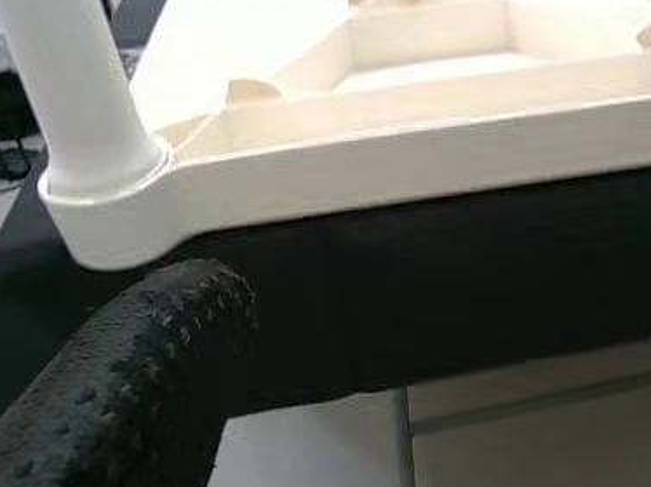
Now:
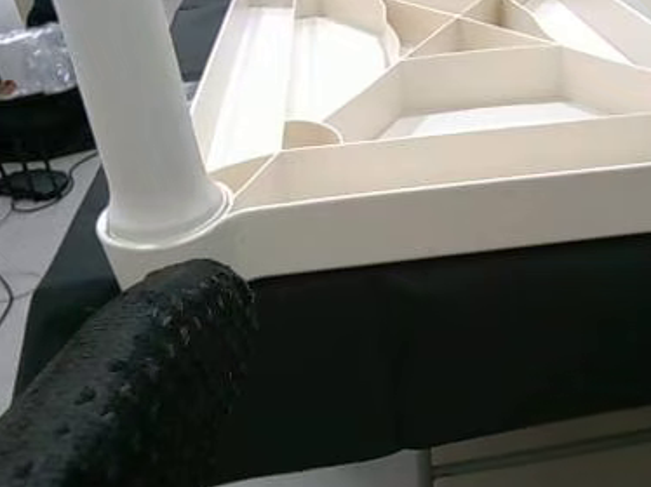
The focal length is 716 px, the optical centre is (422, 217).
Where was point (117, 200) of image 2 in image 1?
[56, 159]
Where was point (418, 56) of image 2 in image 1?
[367, 13]
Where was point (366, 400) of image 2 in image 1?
[314, 345]
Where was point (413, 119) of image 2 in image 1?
[363, 74]
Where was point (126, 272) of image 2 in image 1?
[68, 227]
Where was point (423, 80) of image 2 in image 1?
[372, 36]
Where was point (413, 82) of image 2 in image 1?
[361, 39]
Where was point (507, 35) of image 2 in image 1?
out of view
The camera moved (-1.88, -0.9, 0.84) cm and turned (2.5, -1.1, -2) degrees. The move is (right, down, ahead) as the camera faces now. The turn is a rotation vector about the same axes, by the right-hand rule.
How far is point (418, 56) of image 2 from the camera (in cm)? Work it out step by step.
In image 1: (367, 13)
Lens distortion: small
Without the rotation = (367, 13) rotated by (-2.5, 1.1, 2) degrees = (388, 45)
Shift in x = 388 - 418 = -30 px
Pixels from centre = 388 - 422 = -34 px
Depth = (focal length * move right - pixels from centre * move ahead) / shift = (716 * (-1.88) - (-34) * 0.84) / (-30) = (-1346.08 - (-28.56)) / (-30) = -1317.52 / (-30) = 43.9 cm
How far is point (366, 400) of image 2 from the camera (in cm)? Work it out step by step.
In image 1: (314, 345)
Lens distortion: small
Without the rotation = (314, 345) rotated by (-2.5, 1.1, 2) degrees = (322, 373)
Shift in x = 322 - 366 = -44 px
Pixels from centre = 322 - 422 = -100 px
Depth = (focal length * move right - pixels from centre * move ahead) / shift = (716 * (-1.88) - (-100) * 0.84) / (-44) = (-1346.08 - (-84)) / (-44) = -1262.08 / (-44) = 28.7 cm
